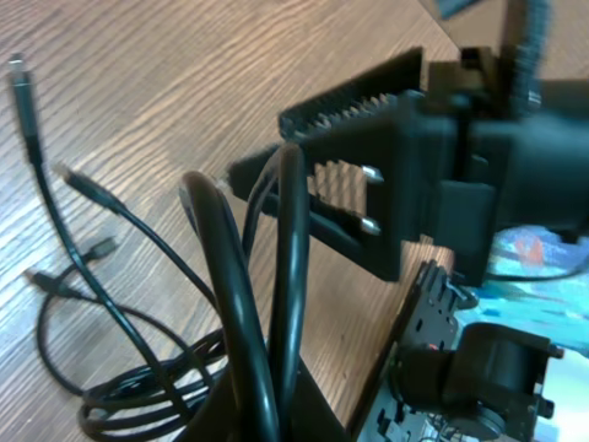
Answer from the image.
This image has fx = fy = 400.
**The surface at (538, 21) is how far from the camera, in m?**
About 0.119 m.

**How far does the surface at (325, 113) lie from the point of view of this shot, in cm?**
Roughly 20.6 cm from the viewpoint.

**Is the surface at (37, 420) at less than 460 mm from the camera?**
Yep

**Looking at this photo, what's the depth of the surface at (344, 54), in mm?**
It's about 555 mm away.

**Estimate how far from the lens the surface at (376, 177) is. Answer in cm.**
Its depth is about 13.4 cm.

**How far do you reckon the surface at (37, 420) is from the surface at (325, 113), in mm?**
300 mm or so.

